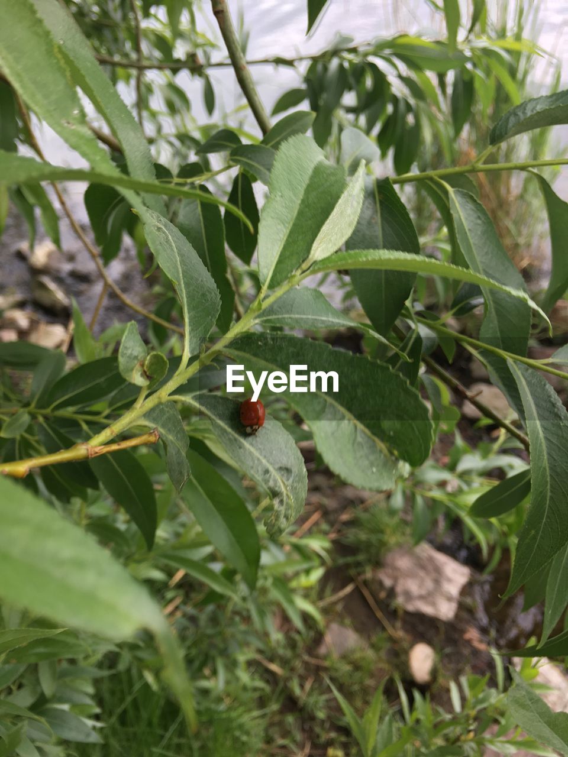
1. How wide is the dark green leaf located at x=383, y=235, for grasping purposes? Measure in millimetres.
23 mm or so.
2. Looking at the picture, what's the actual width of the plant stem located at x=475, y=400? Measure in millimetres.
It's about 3 mm across.
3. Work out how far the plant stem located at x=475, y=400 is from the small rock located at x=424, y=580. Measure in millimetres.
roughly 537 mm
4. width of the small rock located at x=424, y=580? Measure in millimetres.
Somewhere near 90 mm.
